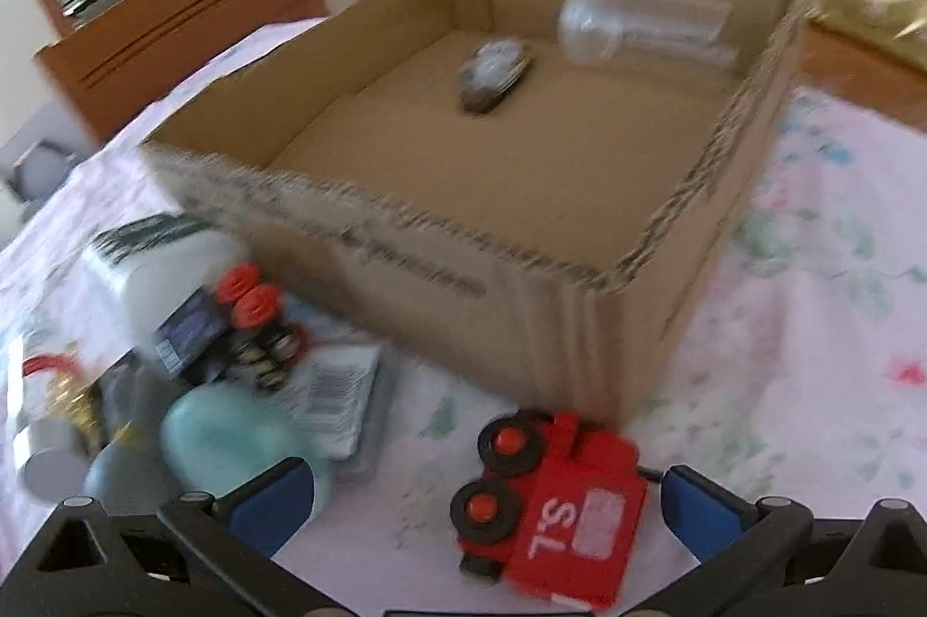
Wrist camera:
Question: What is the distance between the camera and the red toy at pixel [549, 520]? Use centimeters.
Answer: 13.1

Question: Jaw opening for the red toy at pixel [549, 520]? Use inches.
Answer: 1.7

